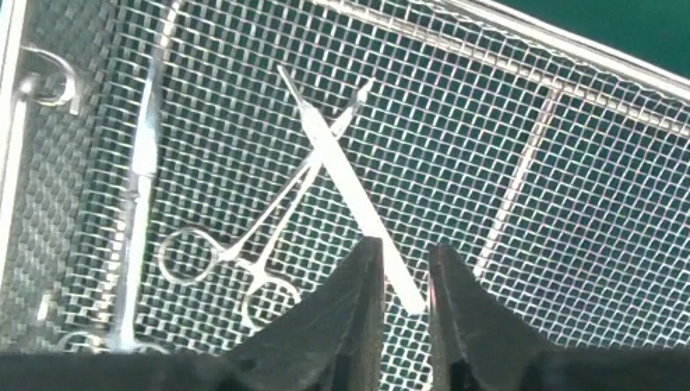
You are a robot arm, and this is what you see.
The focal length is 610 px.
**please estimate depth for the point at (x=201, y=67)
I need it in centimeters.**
24.9 centimeters

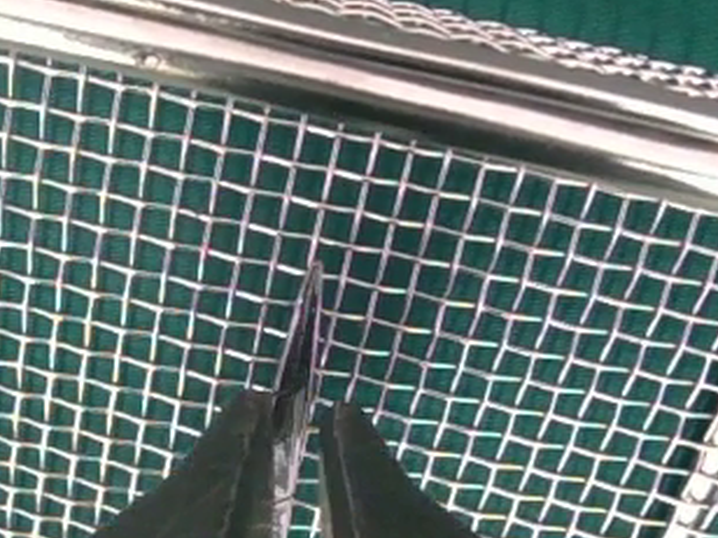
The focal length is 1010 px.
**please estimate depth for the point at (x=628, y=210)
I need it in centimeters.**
14.1 centimeters

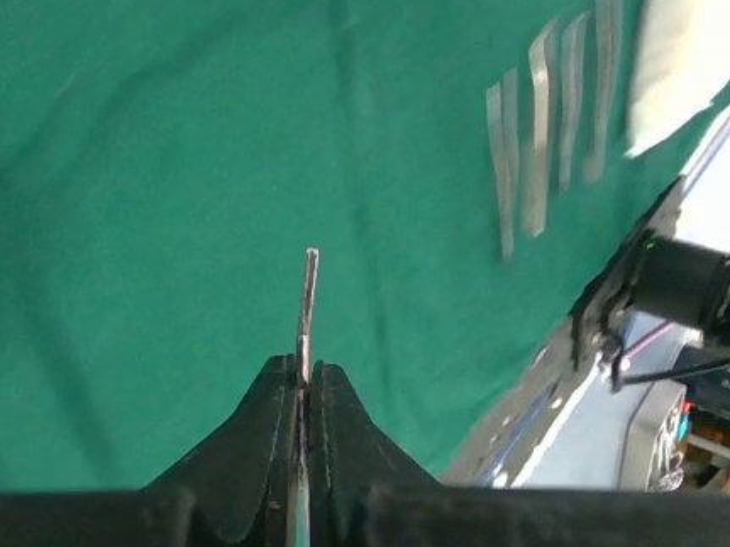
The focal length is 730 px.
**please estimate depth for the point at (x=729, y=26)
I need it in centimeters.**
45.4 centimeters

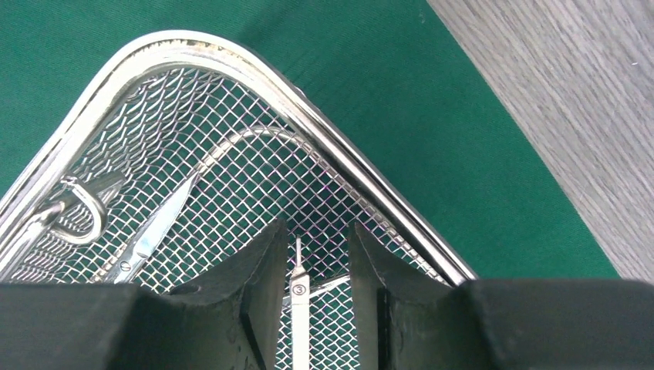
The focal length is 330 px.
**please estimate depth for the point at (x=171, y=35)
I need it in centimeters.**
6.8 centimeters

